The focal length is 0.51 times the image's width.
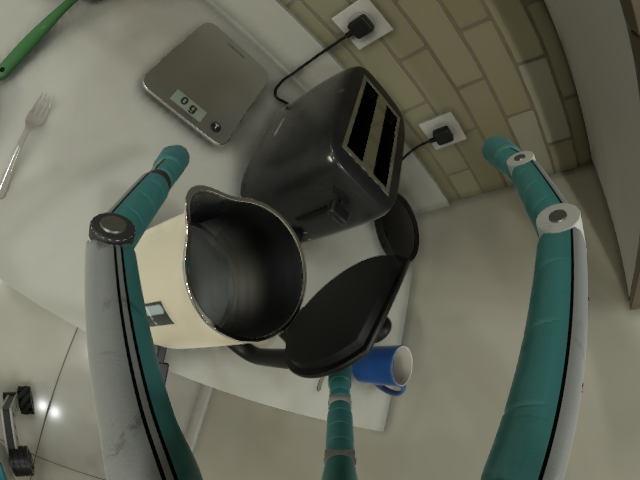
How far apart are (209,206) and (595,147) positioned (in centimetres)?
70.7

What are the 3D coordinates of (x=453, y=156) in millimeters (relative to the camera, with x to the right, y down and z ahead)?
(323, -202, 734)

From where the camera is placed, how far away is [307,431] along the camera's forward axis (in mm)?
780

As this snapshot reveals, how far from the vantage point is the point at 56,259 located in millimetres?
291

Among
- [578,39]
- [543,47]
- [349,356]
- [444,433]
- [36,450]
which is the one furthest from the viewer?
[36,450]

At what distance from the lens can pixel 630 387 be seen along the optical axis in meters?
0.340

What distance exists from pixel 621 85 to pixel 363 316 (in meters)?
0.337

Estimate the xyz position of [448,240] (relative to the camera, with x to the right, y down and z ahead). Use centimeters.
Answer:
(33.8, 0.1, 81.8)

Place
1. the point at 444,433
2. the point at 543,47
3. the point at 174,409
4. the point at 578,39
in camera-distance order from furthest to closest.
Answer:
1. the point at 174,409
2. the point at 444,433
3. the point at 543,47
4. the point at 578,39

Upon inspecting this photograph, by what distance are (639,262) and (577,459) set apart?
0.342 metres

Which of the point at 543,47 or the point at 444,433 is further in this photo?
the point at 444,433

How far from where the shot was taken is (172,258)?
233 millimetres

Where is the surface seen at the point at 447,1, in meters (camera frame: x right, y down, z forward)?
(0.220, -0.412, 0.432)

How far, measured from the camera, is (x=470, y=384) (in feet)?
1.890

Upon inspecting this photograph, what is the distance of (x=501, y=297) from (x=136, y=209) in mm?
715

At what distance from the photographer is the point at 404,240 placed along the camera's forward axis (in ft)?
2.658

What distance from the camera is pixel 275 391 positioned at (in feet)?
1.550

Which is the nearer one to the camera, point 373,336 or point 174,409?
point 373,336

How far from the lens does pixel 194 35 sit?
46.0cm

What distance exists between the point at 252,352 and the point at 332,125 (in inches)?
11.74

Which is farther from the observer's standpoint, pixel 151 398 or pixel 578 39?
pixel 578 39

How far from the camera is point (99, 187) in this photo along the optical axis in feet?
1.126

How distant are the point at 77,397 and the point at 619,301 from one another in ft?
5.158
